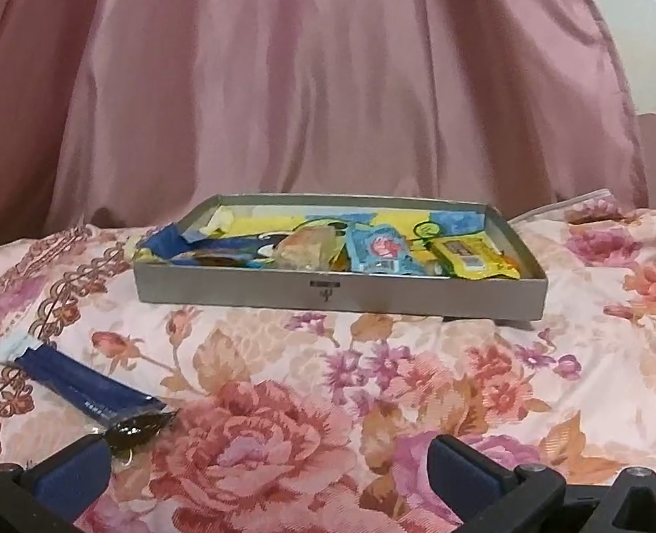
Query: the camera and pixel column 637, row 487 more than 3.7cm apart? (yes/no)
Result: yes
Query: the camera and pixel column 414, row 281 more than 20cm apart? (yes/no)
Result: yes
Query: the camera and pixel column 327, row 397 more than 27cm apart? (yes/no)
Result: yes
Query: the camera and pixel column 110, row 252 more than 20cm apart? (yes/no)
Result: yes
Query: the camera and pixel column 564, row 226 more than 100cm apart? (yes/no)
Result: no
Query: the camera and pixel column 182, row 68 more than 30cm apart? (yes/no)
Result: yes
